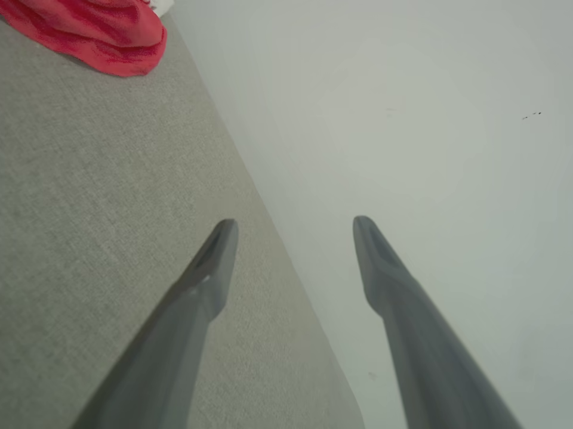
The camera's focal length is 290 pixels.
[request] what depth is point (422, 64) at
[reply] Depth: 20.1 in.
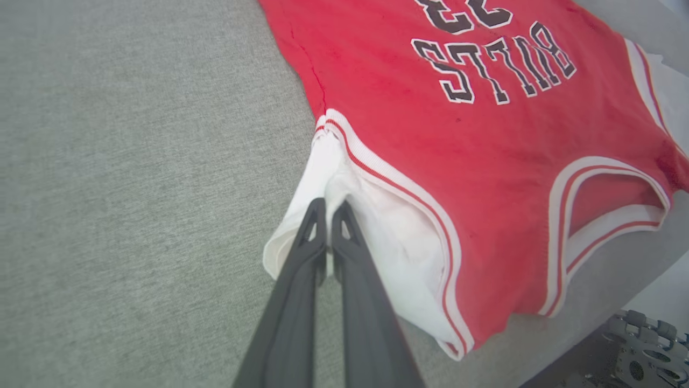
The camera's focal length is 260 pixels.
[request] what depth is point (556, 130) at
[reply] Depth: 8.0 in.
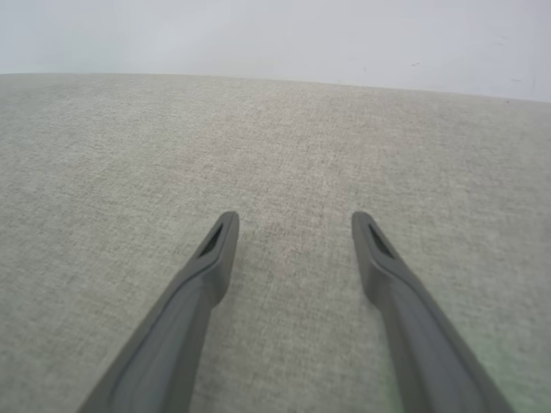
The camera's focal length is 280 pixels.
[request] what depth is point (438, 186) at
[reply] Depth: 5.2 in.
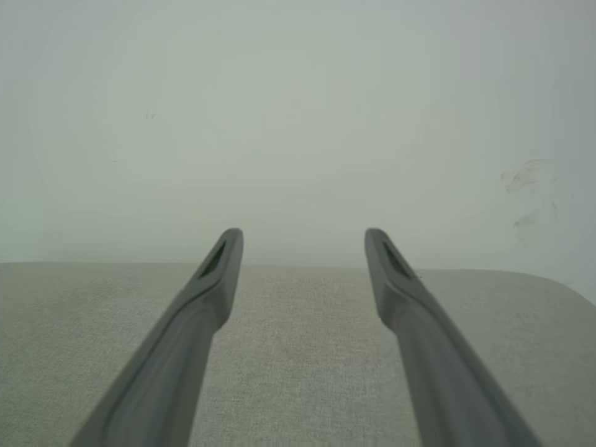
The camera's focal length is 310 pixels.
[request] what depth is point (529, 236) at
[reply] Depth: 24.0 in.
